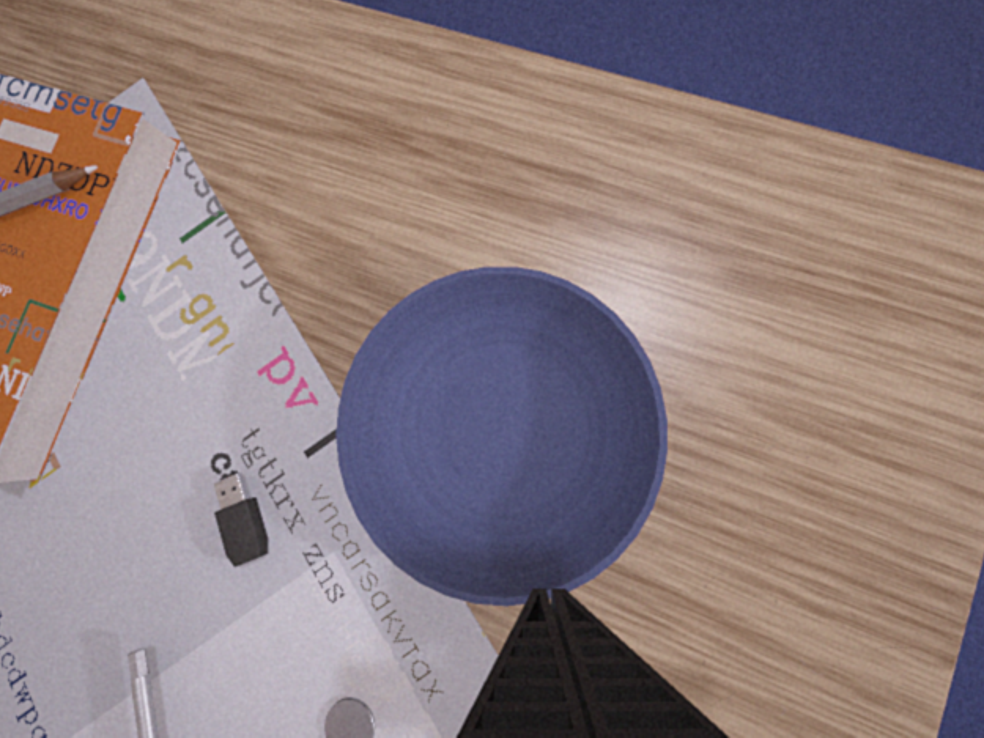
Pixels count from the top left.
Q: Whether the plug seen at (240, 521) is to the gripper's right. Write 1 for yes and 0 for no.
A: 0
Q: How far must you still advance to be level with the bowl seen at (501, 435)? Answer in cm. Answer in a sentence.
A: The gripper's remaining advance to be level with the bowl seen at (501, 435) is 13.2 cm.
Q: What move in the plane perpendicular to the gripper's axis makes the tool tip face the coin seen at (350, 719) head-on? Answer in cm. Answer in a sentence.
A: To center the coin seen at (350, 719) on the tool axis, the gripper moves 6.5 cm left and 11.5 cm down.
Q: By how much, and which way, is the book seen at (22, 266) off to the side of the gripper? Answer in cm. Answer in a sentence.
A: The lateral offset of the book seen at (22, 266) from the gripper fingertips is 22.0 cm left.
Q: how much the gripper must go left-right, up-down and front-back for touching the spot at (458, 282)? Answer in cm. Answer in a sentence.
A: Reaching the spot at (458, 282) means the fingers travel 2.1 cm left, 6.4 cm up and 12.7 cm forward.
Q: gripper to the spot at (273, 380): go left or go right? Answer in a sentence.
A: To bring the tool in line with the spot at (273, 380), nudge it left.
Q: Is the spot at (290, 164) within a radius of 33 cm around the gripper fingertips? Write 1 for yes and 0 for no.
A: 1
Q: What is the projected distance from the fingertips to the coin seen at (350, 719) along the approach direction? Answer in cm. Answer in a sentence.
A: Looking down the gripper's axis, the fingertips are behind the coin seen at (350, 719) by 11.3 cm.
